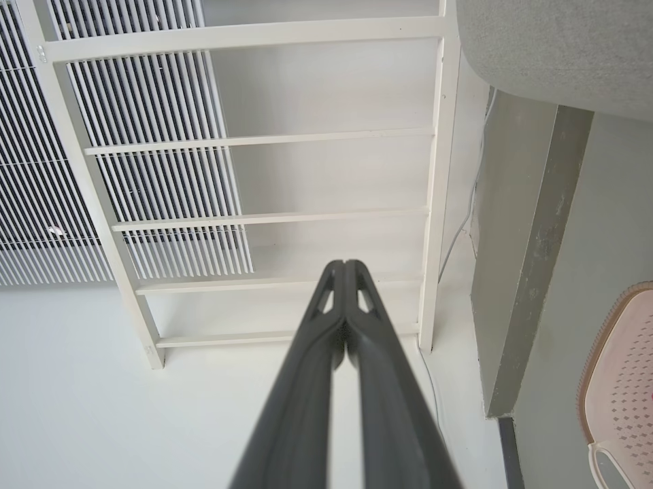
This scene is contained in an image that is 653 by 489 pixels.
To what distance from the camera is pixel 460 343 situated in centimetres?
102.1

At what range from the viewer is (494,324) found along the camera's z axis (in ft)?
2.902

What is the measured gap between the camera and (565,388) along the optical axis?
0.708m

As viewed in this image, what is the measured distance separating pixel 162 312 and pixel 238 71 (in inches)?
31.03

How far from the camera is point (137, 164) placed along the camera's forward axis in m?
0.850

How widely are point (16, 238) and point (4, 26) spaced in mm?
657

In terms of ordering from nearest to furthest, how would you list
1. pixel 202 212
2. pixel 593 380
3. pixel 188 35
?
pixel 593 380 < pixel 188 35 < pixel 202 212

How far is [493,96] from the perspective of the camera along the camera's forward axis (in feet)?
2.621

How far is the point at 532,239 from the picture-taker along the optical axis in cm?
69.3

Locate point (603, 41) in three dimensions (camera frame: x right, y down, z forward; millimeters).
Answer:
(153, -113, 175)

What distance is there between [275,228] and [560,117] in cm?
79.9

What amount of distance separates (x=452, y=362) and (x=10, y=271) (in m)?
1.522

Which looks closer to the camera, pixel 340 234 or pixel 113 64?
pixel 113 64

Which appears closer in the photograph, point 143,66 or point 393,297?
point 143,66

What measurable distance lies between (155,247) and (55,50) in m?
0.519

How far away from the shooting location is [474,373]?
99.6 cm

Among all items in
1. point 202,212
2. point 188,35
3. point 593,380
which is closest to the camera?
point 593,380

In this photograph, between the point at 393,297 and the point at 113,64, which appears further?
the point at 393,297

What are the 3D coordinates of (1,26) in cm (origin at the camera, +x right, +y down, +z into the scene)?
(-76.4, -51.3, 76.5)

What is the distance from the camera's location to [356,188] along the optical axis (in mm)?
1042

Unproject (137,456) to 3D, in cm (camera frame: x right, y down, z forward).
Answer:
(-57.2, 64.5, 101.9)

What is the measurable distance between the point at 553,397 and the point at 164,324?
1.121 metres

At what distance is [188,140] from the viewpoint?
2.638 ft
